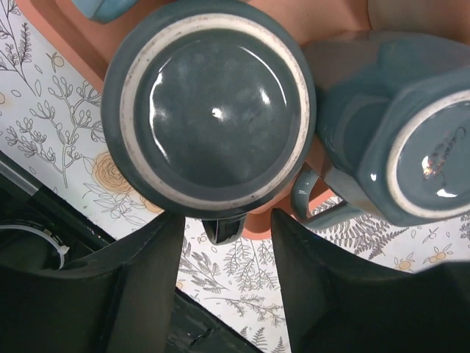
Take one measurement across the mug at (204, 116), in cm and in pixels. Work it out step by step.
Physical size: about 7.9 cm
Edges: (149, 200), (269, 17)
Size in the image = sqrt((269 - 149)^2 + (200 - 17)^2) = 219 px
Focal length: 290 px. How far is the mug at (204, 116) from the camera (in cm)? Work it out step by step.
Depth = focal length * physical size / size in the image = 290 * 7.9 / 219 = 10.5 cm
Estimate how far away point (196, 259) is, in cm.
28.2
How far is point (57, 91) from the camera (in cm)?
20.5
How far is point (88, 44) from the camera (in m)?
0.176
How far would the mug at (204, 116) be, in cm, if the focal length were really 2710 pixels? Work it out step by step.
Depth = focal length * physical size / size in the image = 2710 * 7.9 / 219 = 97.8 cm
